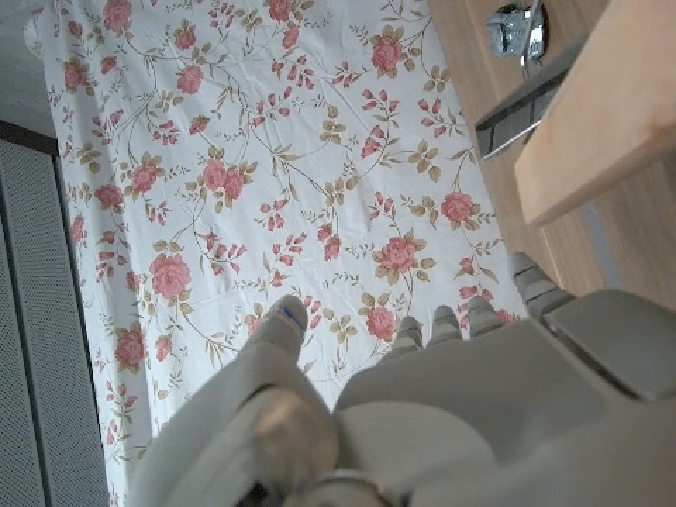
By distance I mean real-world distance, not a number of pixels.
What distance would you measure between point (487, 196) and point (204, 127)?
0.564 m

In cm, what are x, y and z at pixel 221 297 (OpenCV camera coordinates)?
(-21.6, 7.8, 61.4)

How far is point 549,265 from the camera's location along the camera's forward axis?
31.5cm

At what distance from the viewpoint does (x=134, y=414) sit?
2.124ft

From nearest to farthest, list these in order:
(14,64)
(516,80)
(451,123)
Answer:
(516,80) → (451,123) → (14,64)

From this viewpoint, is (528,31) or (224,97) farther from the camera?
(224,97)

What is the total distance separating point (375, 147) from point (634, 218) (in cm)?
42.8

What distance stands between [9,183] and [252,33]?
1.277m

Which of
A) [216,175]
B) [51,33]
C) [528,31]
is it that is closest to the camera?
[528,31]

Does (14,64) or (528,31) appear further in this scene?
(14,64)

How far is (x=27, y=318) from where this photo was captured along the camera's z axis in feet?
4.093

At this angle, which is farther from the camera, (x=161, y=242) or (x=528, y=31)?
(x=161, y=242)

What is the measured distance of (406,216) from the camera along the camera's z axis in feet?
1.724

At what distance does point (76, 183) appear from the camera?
755 mm

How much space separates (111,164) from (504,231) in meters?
0.812

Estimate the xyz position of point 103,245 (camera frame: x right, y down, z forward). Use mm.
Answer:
(-490, -14, 710)

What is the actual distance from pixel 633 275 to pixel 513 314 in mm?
294

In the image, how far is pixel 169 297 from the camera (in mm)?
640

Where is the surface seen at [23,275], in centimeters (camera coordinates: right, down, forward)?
(-116.2, 7.7, 127.8)

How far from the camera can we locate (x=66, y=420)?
124.7cm

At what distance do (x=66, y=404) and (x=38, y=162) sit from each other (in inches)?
36.11

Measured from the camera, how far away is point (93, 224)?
2.356ft

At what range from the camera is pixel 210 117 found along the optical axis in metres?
0.672
